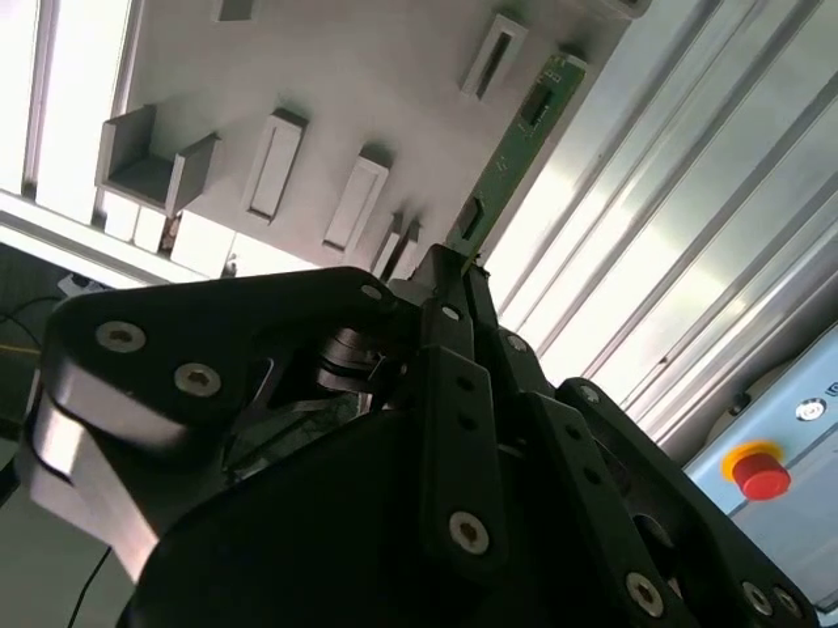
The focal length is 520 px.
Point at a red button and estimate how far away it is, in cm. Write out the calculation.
Location: (761, 476)
Edge pixels: (748, 455), (774, 497)
Apparent span = √((774 − 748)² + (497 − 455)²) = 49 px
True span ≈ 2.9 cm
Distance from the camera = focal length × true span ÷ apparent span = 520 × 2.9 ÷ 49 = 30.8 cm
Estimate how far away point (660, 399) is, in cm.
35.9
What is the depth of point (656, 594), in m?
0.065
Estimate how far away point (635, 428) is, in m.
0.114
